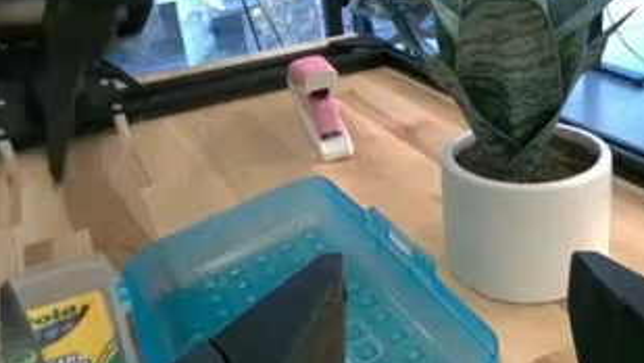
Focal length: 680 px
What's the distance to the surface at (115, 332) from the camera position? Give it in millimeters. I'd say 349 mm.
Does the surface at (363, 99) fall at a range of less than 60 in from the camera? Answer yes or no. yes
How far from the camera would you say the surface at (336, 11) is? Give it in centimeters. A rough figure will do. Somewhere near 282 cm.
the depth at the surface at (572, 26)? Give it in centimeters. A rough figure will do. Roughly 33 cm from the viewpoint.
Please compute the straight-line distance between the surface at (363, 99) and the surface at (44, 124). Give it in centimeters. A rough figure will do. It comes to 32 cm.
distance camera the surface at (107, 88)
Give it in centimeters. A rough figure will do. I'd say 76 cm.
